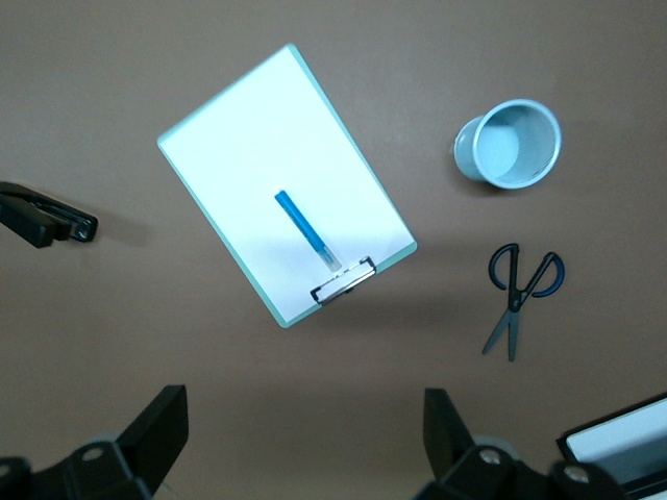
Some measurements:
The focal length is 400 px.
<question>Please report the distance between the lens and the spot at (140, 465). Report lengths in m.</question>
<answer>~0.114 meters</answer>
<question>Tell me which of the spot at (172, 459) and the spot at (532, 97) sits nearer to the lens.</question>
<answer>The spot at (172, 459)</answer>
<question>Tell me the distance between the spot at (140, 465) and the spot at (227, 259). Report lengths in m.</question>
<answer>~0.459 meters</answer>
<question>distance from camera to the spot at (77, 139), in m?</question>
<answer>~0.545 meters</answer>
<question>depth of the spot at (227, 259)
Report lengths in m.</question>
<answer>~0.560 meters</answer>
